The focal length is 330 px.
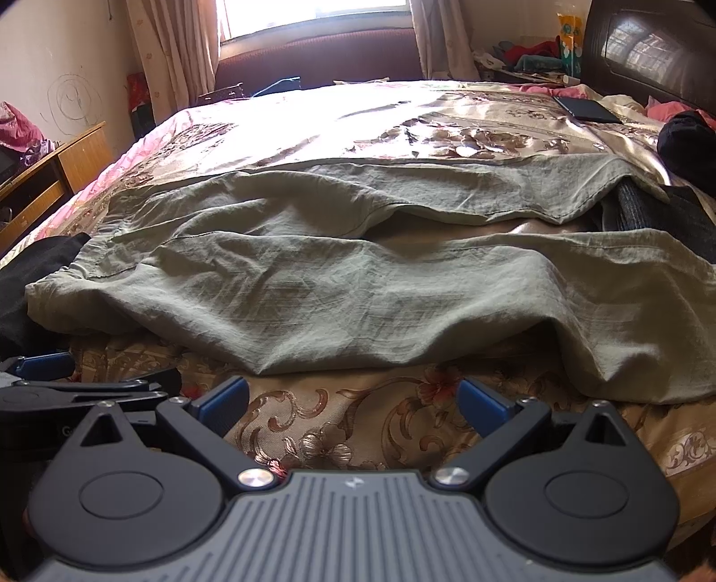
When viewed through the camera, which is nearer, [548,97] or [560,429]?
[560,429]

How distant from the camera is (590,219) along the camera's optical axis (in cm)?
28.2

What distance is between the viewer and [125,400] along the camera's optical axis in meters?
0.107

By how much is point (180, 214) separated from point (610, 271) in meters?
0.453

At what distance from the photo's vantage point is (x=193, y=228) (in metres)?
0.299

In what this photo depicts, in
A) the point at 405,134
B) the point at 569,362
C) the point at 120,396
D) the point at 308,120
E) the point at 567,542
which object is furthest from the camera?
the point at 308,120

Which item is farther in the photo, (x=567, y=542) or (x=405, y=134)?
(x=405, y=134)

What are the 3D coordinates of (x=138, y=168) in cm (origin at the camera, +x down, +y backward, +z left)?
(-32.7, -63.6, 52.6)

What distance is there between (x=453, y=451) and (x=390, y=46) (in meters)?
2.280

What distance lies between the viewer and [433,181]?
353mm

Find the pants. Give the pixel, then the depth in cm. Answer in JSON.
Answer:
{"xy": [358, 296], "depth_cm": 22.1}

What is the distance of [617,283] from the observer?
19.7cm

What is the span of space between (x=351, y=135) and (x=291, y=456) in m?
0.511

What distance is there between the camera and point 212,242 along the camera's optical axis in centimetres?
28.5

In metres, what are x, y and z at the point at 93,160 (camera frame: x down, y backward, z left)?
(-0.652, -1.066, 1.191)

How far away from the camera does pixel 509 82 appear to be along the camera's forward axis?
54.24 inches

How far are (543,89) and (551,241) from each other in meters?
1.030

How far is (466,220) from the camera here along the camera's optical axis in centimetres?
29.2
